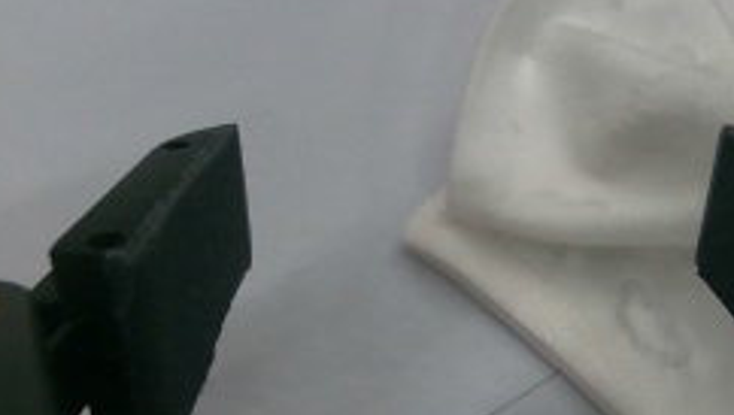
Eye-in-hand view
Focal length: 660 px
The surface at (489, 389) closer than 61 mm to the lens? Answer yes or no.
No

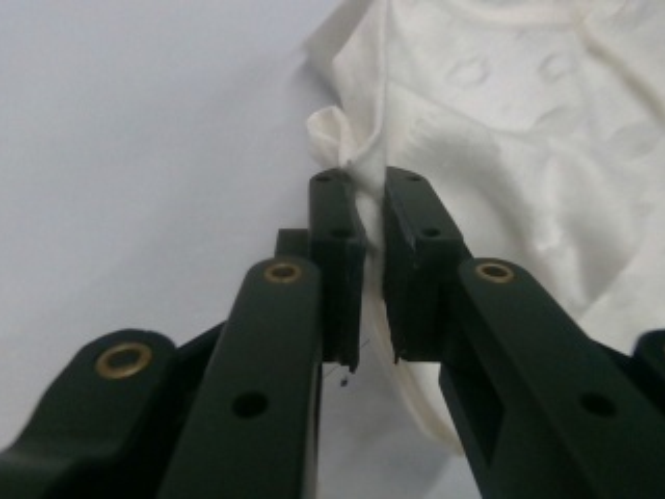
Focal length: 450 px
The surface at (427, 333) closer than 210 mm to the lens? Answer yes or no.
Yes

